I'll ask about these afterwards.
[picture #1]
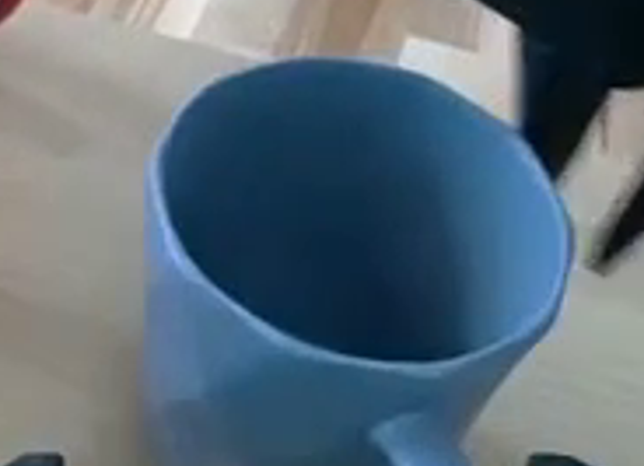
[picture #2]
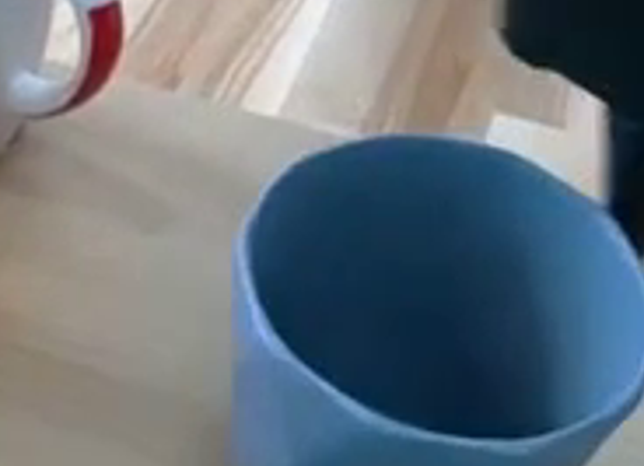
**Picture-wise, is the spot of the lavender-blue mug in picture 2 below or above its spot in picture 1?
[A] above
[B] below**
[B] below

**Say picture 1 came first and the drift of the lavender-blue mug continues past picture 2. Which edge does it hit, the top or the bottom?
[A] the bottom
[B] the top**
[A] the bottom

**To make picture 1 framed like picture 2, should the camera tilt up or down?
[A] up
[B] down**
[A] up

